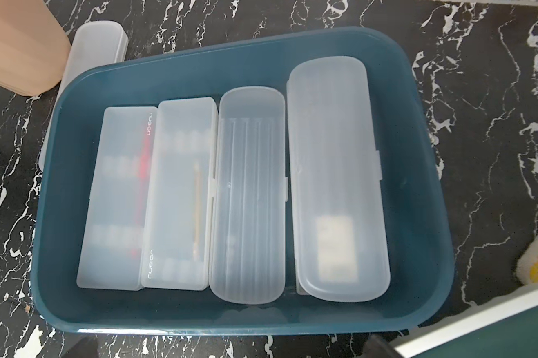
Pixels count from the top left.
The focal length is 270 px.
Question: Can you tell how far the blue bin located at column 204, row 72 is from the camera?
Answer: 29.6 centimetres

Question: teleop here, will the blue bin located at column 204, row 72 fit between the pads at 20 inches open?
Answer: yes

